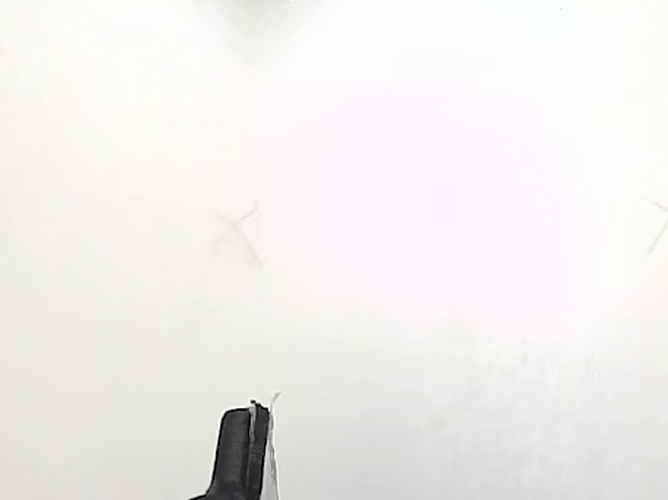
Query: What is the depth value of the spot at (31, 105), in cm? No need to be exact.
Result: 26cm
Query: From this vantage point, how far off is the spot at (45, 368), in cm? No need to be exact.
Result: 23cm
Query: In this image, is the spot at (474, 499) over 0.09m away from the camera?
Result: yes
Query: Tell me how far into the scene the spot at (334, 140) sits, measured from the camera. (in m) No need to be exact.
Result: 0.25m
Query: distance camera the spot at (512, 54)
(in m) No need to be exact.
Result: 0.26m
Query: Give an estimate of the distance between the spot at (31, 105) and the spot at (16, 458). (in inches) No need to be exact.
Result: 4in
